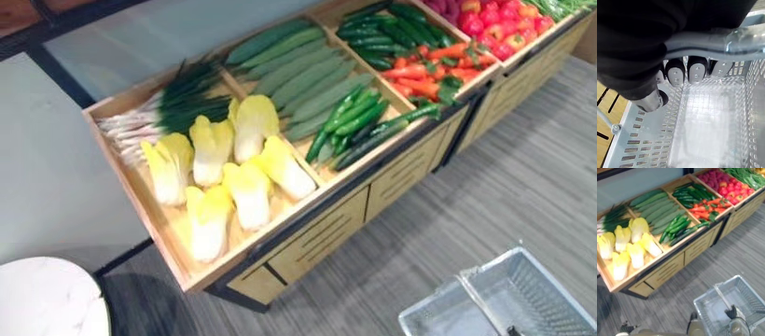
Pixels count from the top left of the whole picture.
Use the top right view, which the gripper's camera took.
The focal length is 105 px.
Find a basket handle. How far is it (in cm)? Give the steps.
Pixel: (749, 41)
Endpoints: (726, 29), (730, 61)
Apparent size = √((730 − 726)² + (61 − 29)²) = 32 px
True size ≈ 1.9 cm
Distance from the camera = focal length × true size / apparent size = 105 × 1.9 / 32 = 6.2 cm
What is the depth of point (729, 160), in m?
0.266
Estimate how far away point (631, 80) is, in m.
0.061
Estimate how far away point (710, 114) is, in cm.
32.9
